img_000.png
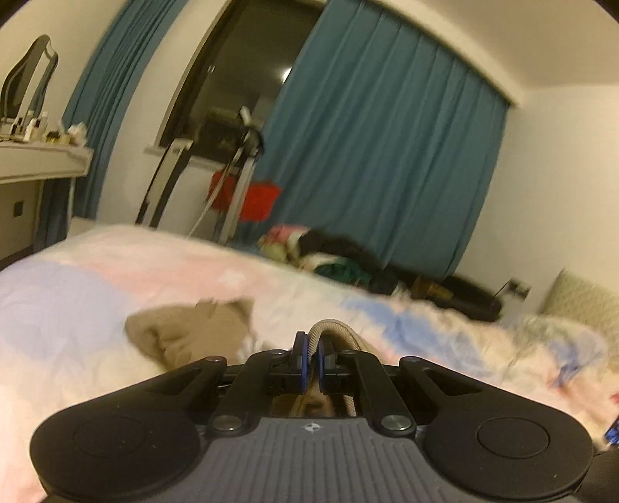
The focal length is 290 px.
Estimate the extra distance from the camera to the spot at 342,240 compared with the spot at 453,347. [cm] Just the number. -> 78.6
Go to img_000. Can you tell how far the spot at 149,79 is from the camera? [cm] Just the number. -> 133.4
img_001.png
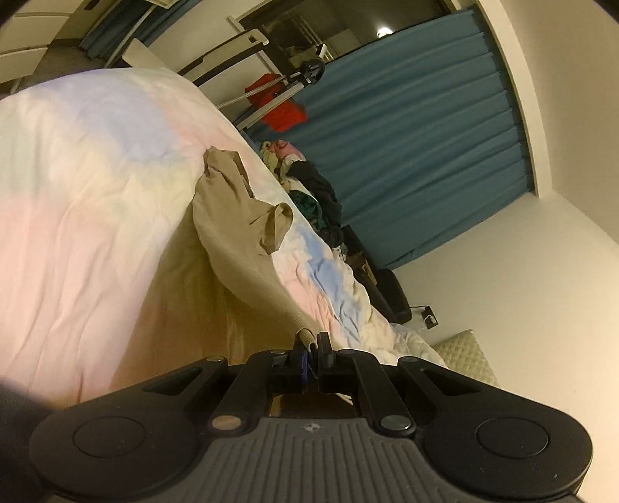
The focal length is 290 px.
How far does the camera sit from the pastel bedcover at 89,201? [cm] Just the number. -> 26.6
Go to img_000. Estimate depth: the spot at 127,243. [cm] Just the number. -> 52.1
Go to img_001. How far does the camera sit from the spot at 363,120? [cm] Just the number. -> 175.5
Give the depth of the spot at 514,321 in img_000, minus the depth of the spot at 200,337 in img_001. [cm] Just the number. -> 74.5
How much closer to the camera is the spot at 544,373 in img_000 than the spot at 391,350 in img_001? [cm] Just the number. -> 66.8
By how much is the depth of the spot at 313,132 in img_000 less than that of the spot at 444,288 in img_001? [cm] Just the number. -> 51.9
